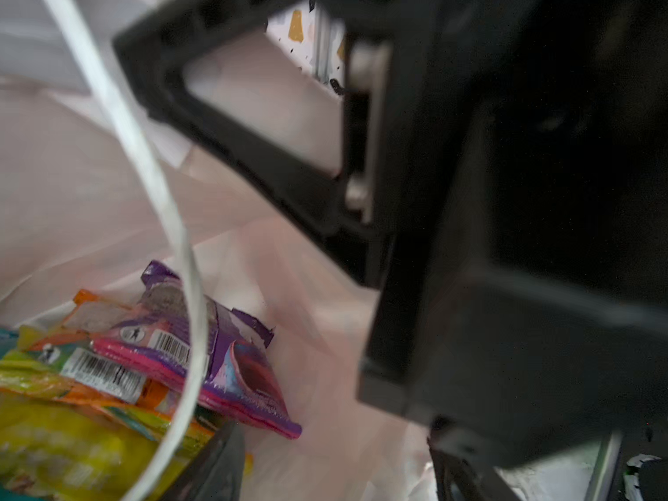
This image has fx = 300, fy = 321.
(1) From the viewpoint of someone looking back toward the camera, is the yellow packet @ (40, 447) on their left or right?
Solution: Right.
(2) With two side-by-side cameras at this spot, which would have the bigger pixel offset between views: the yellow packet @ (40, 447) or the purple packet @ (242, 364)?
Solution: The yellow packet.
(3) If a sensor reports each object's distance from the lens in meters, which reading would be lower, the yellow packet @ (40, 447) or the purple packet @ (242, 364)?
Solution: The yellow packet.
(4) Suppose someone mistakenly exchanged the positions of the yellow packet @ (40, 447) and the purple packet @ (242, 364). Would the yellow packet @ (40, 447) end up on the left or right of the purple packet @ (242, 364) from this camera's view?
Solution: Right.
